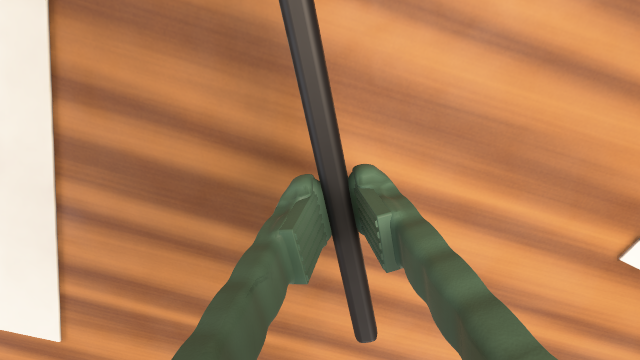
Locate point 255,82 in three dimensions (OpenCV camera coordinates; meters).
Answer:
(-0.038, -0.058, 0.229)

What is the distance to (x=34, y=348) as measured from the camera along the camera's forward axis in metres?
0.34

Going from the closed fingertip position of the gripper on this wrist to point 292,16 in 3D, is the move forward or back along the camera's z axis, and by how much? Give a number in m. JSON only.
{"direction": "back", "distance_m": 0.043}

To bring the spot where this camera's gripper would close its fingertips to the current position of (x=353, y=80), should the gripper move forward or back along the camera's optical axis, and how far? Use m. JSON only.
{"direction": "forward", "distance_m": 0.050}

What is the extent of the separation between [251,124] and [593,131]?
21.0cm

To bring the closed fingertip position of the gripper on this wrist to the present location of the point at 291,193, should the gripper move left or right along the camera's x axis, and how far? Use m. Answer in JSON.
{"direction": "left", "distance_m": 0.021}

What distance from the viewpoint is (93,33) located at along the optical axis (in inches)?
8.69

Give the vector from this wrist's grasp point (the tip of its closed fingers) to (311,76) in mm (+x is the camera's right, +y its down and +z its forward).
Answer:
(-12, -48, -34)

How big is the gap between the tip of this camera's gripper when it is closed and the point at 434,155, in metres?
0.10

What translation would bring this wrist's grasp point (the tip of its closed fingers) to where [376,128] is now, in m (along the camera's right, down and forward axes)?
(0.026, -0.042, 0.063)

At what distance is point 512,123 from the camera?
234 millimetres

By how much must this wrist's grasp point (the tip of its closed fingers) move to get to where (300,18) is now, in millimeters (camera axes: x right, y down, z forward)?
(-16, -66, -43)

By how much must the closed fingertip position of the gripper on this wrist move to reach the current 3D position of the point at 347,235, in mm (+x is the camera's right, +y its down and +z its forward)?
(3, 15, -5)

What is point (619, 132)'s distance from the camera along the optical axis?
234 millimetres

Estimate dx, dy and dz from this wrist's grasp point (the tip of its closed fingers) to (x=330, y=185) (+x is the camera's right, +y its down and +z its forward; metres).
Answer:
(-0.005, -0.007, -0.016)

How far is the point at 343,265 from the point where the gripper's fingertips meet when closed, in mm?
30

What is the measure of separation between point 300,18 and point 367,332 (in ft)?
0.49

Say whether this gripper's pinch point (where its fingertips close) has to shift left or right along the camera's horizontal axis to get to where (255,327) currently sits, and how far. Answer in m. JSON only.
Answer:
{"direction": "left", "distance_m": 0.028}

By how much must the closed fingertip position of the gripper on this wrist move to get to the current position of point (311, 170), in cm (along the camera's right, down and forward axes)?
(-1.5, -1.6, 7.7)
